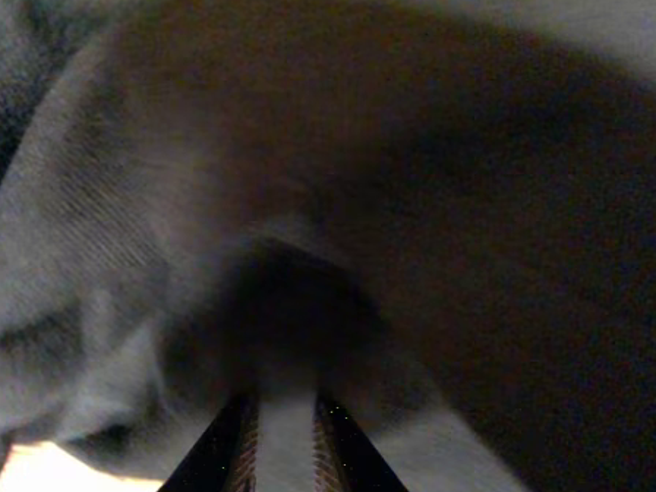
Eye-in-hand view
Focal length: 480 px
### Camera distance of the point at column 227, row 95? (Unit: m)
Depth: 0.103 metres.

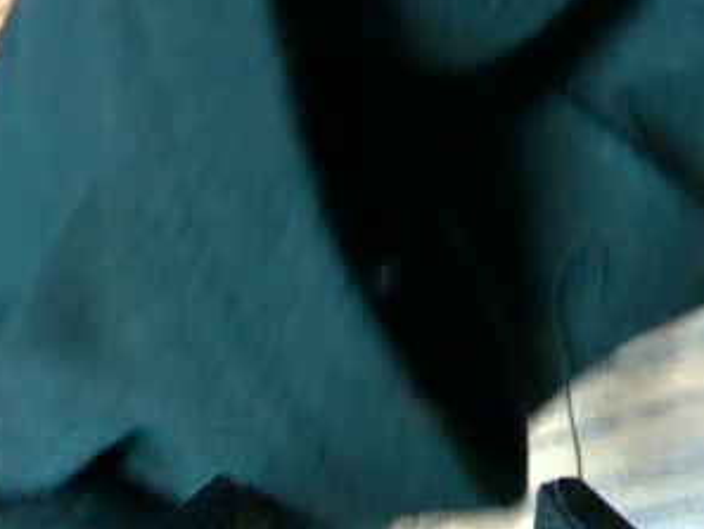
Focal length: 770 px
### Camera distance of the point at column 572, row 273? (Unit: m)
Depth: 0.127 metres.

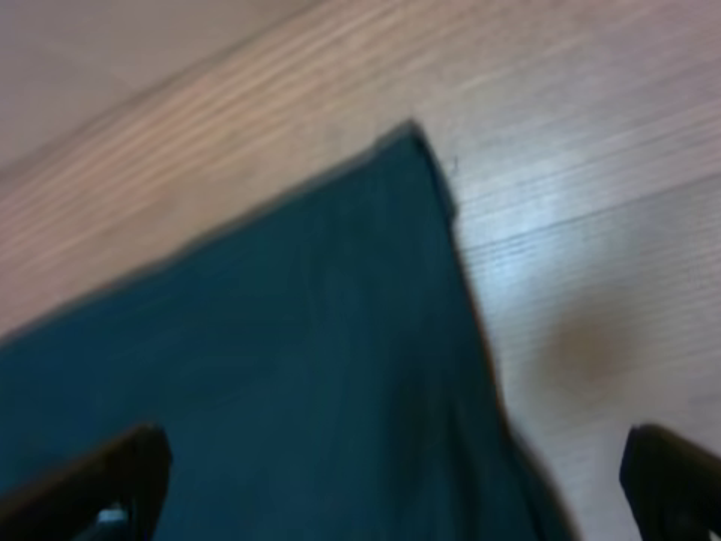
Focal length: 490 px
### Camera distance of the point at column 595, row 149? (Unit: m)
Depth: 0.232 metres.

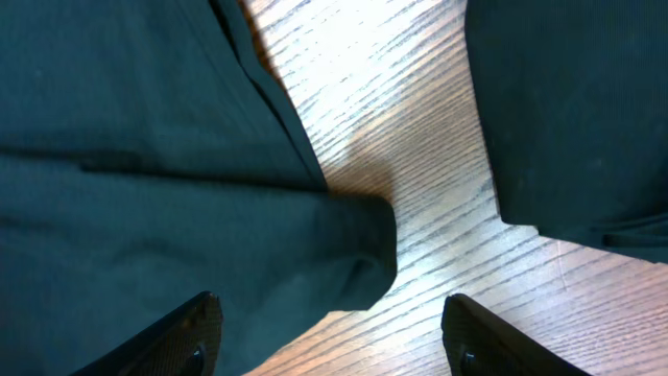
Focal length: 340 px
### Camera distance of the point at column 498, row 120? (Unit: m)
Depth: 0.174 metres.

